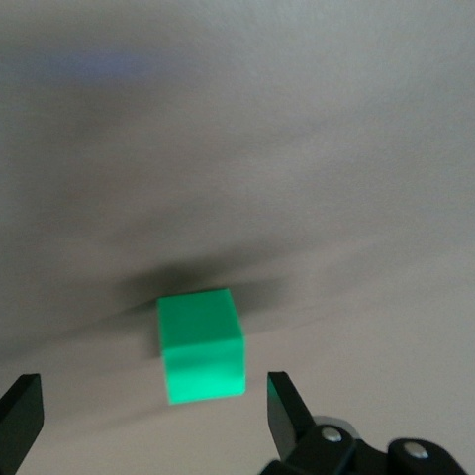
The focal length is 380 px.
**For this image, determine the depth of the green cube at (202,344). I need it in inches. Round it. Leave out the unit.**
6

